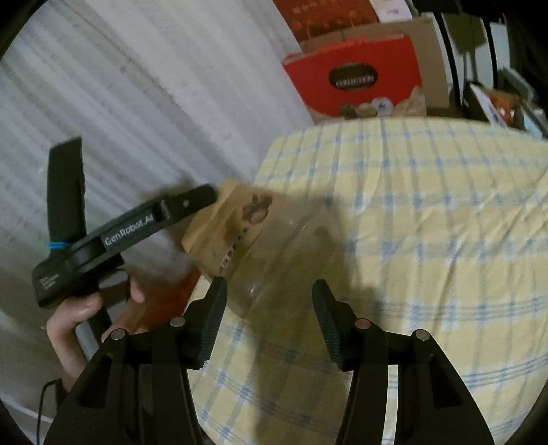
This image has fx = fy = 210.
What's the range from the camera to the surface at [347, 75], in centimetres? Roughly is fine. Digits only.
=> 34
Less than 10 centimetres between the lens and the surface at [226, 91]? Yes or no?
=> No
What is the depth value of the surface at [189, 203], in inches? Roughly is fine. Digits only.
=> 6
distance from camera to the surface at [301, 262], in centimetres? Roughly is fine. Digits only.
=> 17
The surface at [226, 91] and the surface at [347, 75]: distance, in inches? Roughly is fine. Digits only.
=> 11
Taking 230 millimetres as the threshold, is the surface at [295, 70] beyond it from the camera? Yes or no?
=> Yes
